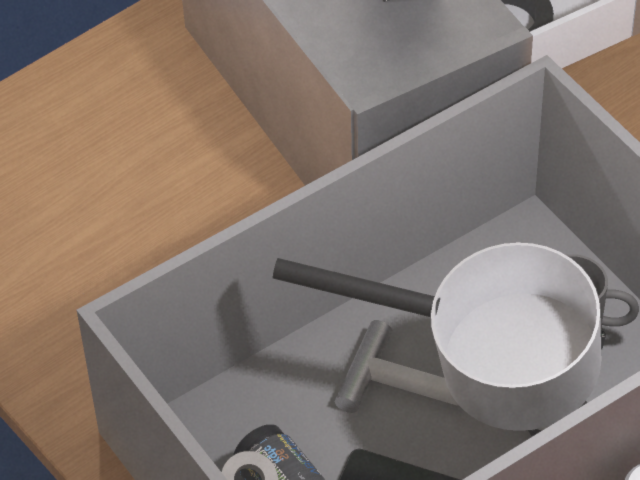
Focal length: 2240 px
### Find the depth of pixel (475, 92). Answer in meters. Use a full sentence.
From the look of it, pixel (475, 92) is 2.47 metres from the camera.

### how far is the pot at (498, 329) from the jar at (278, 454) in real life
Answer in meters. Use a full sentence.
Taking depth into account, the jar at (278, 454) and the pot at (498, 329) are 0.27 metres apart.

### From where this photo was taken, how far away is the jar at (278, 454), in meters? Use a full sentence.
The estimated depth of the jar at (278, 454) from the camera is 2.32 metres.

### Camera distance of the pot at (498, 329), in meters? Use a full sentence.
From the lens, the pot at (498, 329) is about 2.36 metres away.

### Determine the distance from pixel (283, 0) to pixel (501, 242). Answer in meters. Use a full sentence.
Measured point to point, pixel (283, 0) and pixel (501, 242) are 0.37 metres apart.

